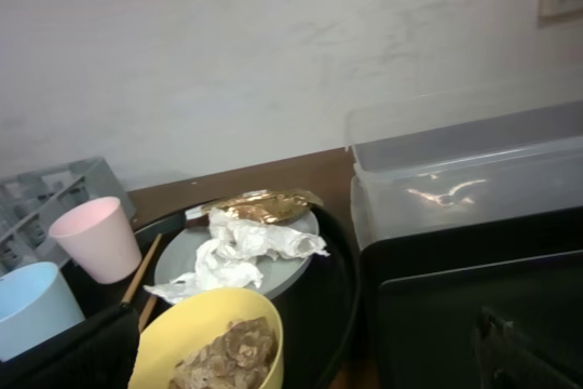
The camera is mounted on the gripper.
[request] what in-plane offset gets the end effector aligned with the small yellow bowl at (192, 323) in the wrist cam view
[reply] left 9.3 cm, then down 14.8 cm
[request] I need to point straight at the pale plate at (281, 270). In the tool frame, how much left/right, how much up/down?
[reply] left 2.5 cm, then down 15.1 cm
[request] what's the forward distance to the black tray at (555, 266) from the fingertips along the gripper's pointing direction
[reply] 17.4 cm
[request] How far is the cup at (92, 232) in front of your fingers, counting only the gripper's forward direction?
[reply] 25.0 cm
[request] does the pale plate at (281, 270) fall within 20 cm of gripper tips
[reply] no
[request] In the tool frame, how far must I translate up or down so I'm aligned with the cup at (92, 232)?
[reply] down 12.3 cm
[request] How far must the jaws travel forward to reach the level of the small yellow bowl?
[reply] 14.7 cm
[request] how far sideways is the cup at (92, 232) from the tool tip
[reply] left 22.9 cm
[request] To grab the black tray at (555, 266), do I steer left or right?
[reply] right
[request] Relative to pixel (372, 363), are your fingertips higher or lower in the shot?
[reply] higher
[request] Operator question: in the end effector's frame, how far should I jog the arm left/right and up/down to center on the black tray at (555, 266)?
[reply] right 21.4 cm, then down 10.9 cm
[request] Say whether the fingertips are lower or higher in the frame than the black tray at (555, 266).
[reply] lower
